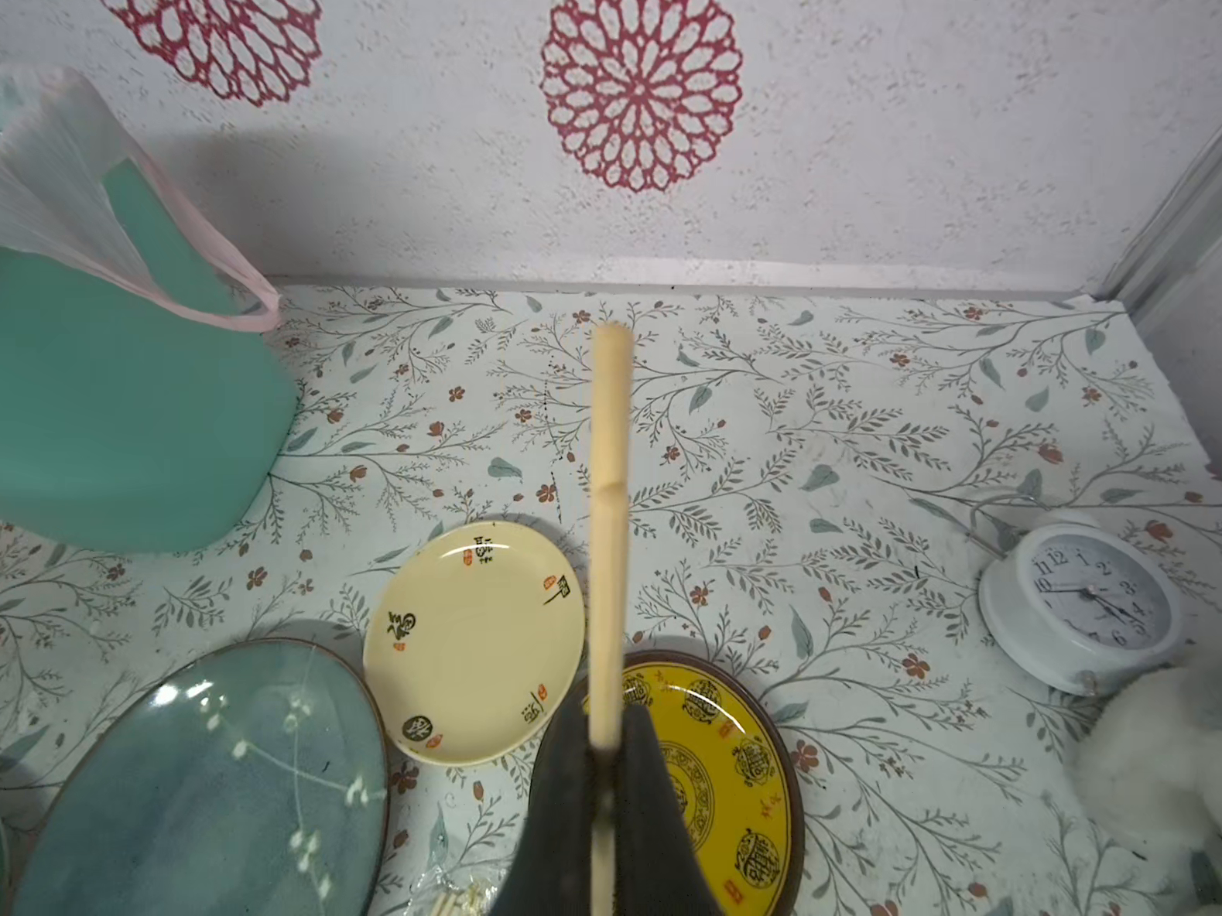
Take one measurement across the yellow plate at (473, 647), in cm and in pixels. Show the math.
Physical span ~ 15.1 cm
Opposite edges: (435, 539), (517, 746)
Span in the image = sqrt((517 - 435)**2 + (746 - 539)**2) = 223 px
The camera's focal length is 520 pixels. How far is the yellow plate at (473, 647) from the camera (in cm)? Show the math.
Depth = focal length * physical span / span in the image = 520 * 15.1 / 223 = 35.2 cm
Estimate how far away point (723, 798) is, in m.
0.303
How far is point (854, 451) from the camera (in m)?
0.423
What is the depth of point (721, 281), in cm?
58.0
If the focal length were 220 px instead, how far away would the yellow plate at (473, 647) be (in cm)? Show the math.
Depth = focal length * physical span / span in the image = 220 * 15.1 / 223 = 14.9 cm
